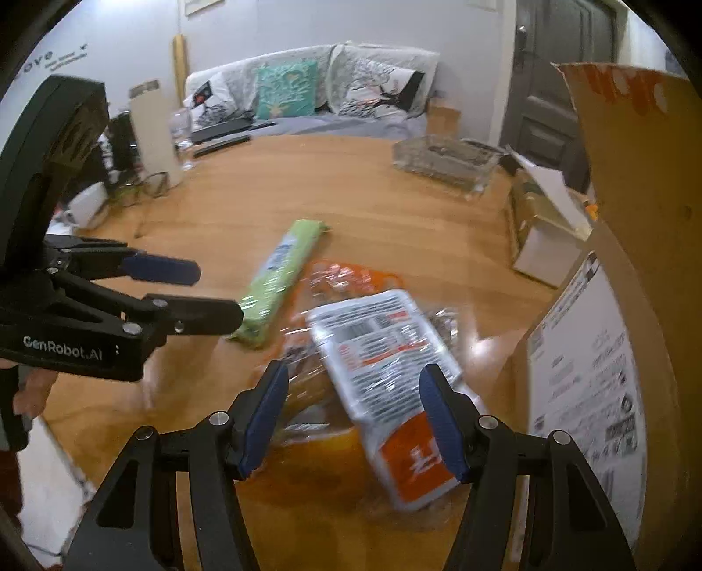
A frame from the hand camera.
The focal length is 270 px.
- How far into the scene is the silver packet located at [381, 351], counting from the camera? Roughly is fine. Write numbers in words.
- One hundred forty-four millimetres
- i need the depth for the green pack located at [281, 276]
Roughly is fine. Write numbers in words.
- One hundred ninety-three millimetres
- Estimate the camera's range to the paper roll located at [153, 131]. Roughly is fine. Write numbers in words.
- Two hundred ninety-four millimetres
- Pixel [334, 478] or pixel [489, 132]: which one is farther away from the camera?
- Pixel [489, 132]
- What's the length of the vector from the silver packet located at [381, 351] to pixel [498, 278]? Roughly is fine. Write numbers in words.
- One hundred forty-five millimetres
